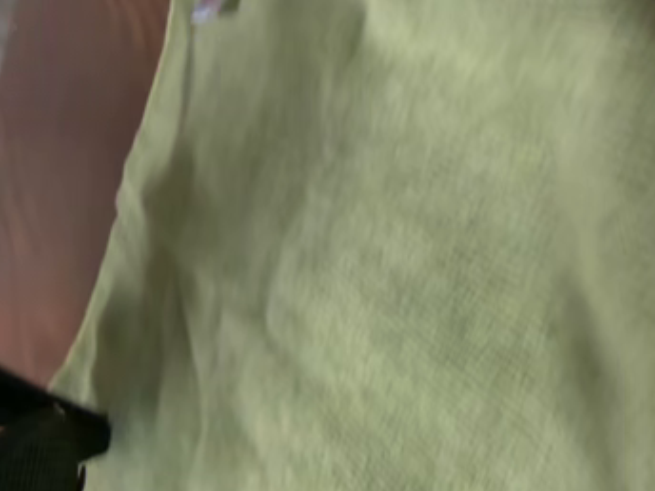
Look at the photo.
Nearer to camera: the spot at pixel <623, 410>, or the spot at pixel <497, 73>?
=> the spot at pixel <623, 410>
Estimate how far the spot at pixel <170, 455> lies from the spot at pixel <623, 410> in the physical scene.
=> about 187mm
depth check: the spot at pixel <56, 471> vs the spot at pixel <170, 455>, which is farther
=> the spot at pixel <170, 455>
